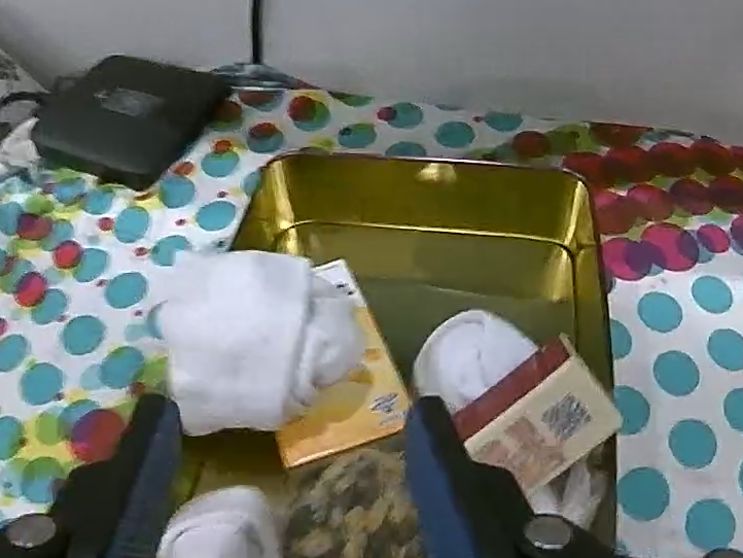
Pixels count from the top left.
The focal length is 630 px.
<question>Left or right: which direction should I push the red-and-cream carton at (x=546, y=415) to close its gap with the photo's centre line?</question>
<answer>Left.</answer>
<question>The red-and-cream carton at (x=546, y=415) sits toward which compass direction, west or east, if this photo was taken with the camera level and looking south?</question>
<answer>West.</answer>
